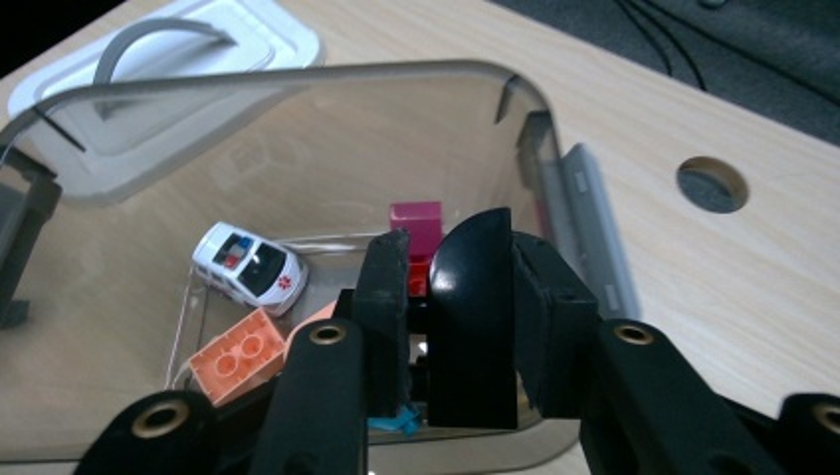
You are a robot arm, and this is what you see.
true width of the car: 4.0 cm
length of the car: 6.5 cm
